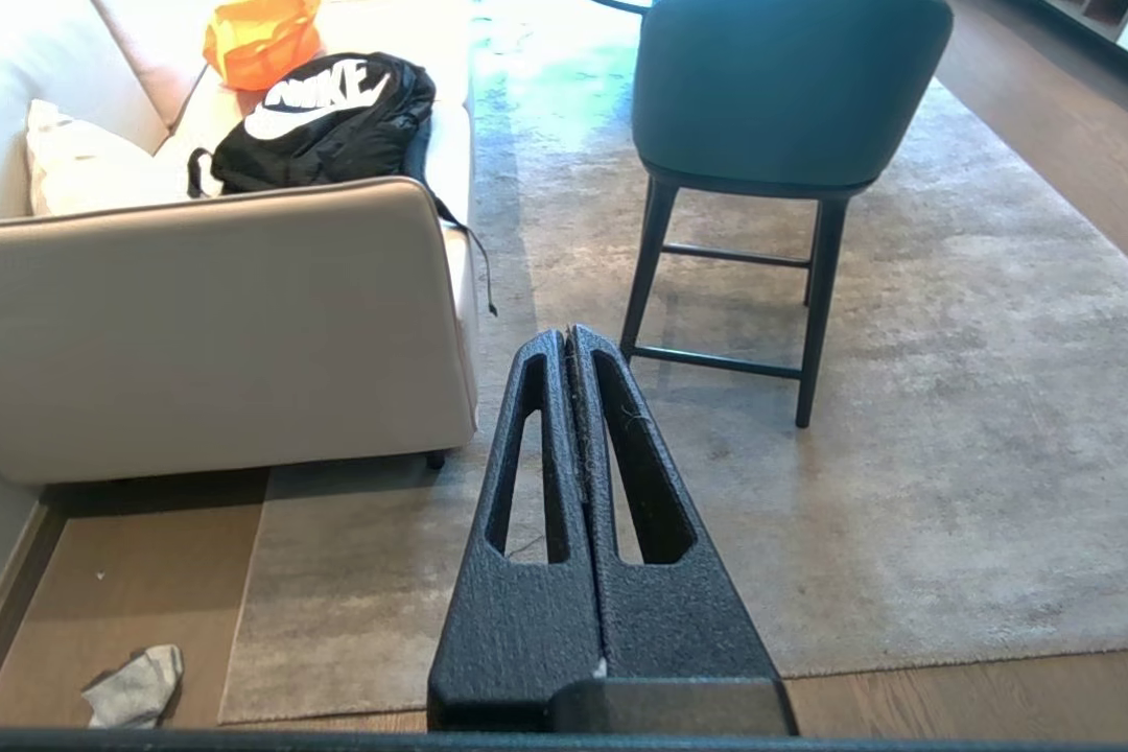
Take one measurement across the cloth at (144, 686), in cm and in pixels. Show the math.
True size ≈ 13.8 cm
Endpoints: (88, 686), (181, 686)
Size in pixels = 181 − 88 = 93 px
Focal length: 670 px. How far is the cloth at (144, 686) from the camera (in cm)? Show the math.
Depth = focal length × true size / size in pixels = 670 × 13.8 / 93 = 99.4 cm
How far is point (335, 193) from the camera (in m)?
0.81
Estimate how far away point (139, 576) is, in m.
1.23
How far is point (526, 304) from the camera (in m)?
1.61
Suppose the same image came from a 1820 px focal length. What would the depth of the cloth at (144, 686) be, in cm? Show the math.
Depth = focal length × true size / size in pixels = 1820 × 13.8 / 93 = 270.1 cm
